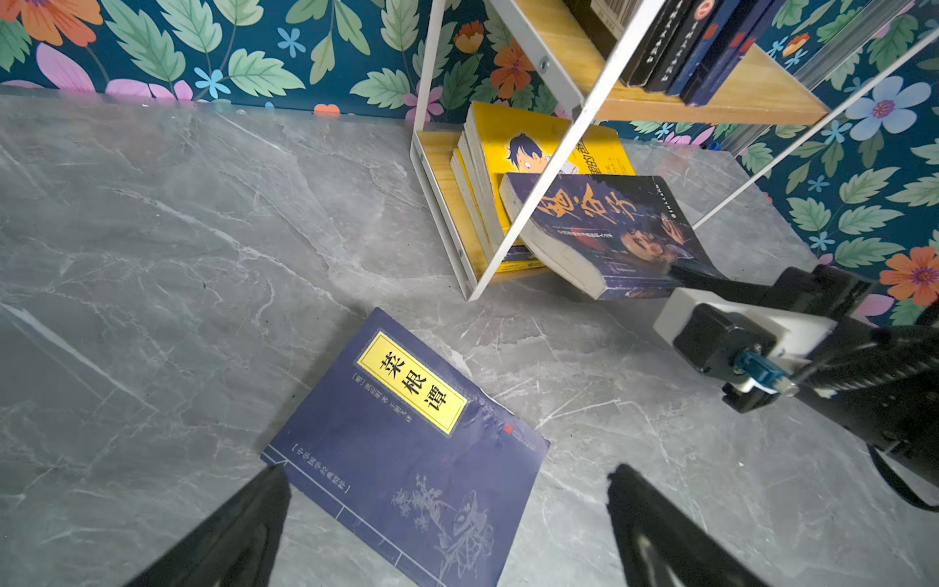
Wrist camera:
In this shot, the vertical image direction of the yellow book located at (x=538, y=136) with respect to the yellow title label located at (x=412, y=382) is up.
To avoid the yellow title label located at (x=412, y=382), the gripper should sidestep right.
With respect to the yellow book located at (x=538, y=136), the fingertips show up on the left side of the frame.
